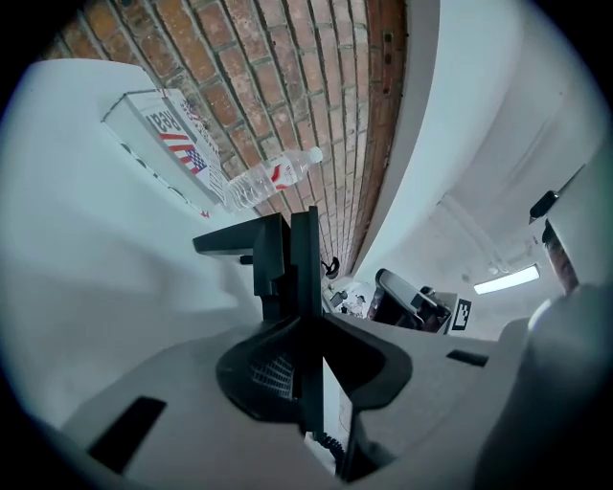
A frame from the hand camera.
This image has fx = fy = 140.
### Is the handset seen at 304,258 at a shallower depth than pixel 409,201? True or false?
true

